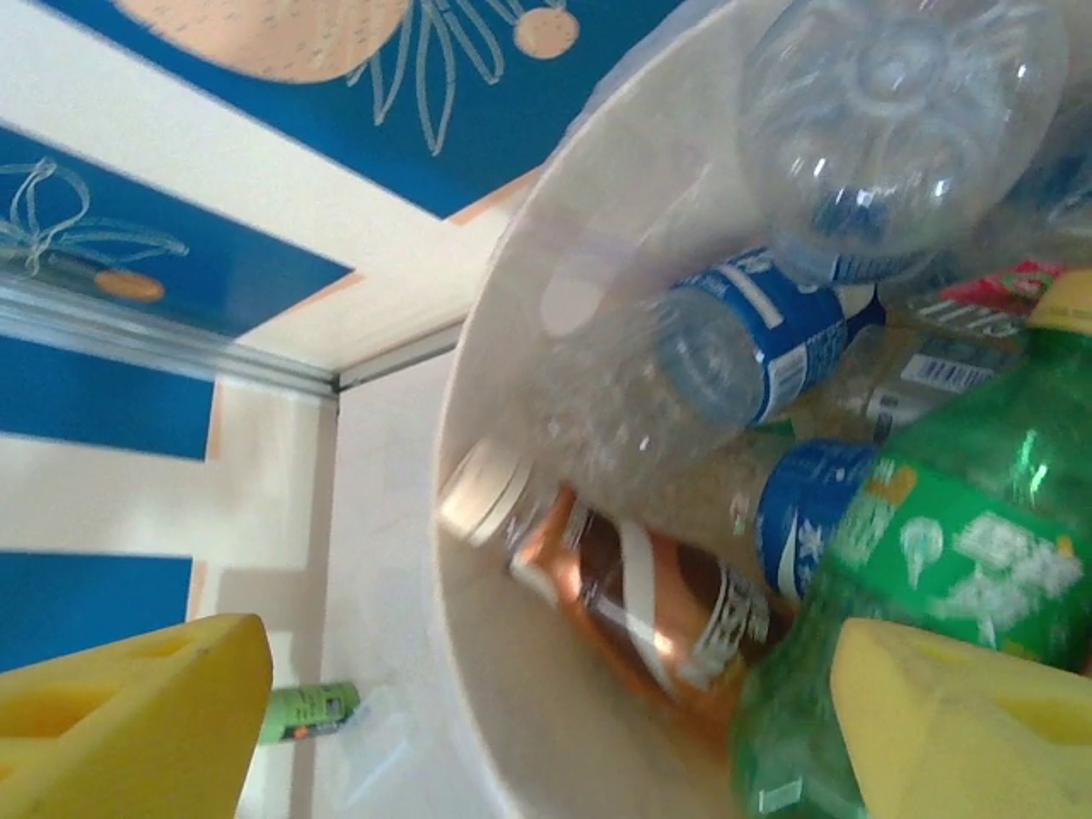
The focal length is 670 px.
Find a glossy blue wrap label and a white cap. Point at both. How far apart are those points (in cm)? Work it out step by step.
Glossy blue wrap label: pixel (813, 485), depth ~ 22.8 cm
White cap: pixel (480, 495), depth ~ 21.3 cm
Offset across the image ~ 11.2 cm
Depth offset = 22.8 - 21.3 = 1.5 cm
Distance = sqrt(offset across the image**2 + depth offset**2) = sqrt(11.2**2 + 1.5**2) = 11.3 cm
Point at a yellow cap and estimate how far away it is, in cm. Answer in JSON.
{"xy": [1063, 307], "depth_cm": 15.8}
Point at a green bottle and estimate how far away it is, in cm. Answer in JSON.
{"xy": [961, 541], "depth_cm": 14.5}
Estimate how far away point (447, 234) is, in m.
0.57
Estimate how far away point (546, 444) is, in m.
0.23
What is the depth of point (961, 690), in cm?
7.0
